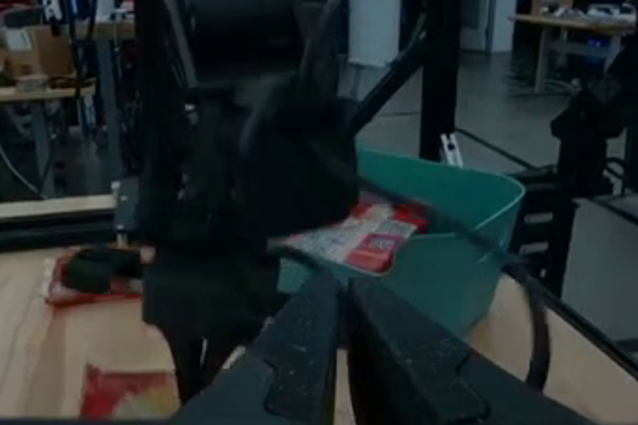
If I wanted my jaws lined up with the teal basket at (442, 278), how far would I slide sideways?
(1) left: 4.3 inches
(2) right: 4.3 inches
Answer: 2
Measured only along the gripper's pointing direction, how far away from the fingertips is the teal basket?
(1) 26.1 inches
(2) 49.7 inches
(3) 13.7 inches
Answer: 3
